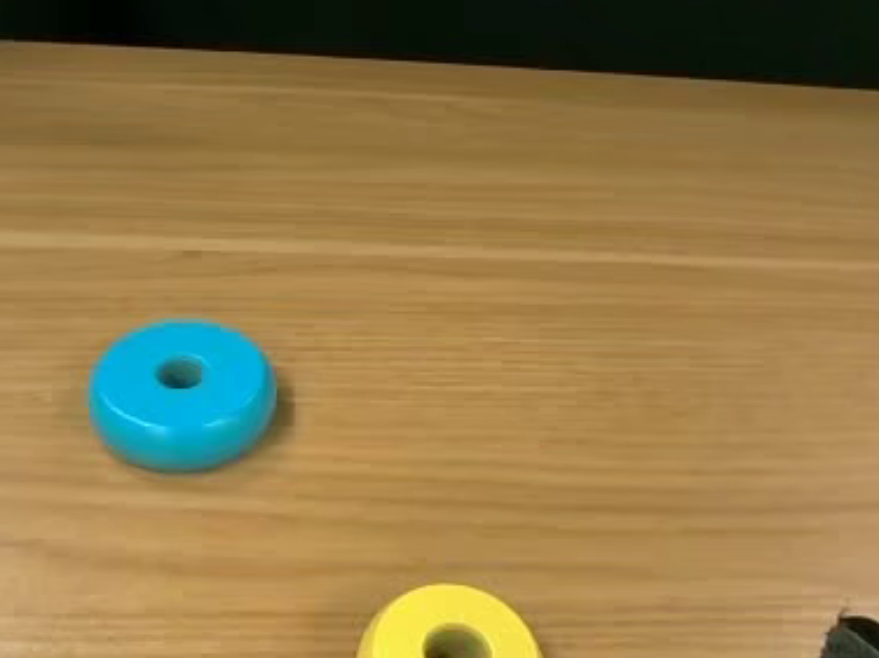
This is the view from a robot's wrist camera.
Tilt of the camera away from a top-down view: 53 deg
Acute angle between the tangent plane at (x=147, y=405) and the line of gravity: 86 deg
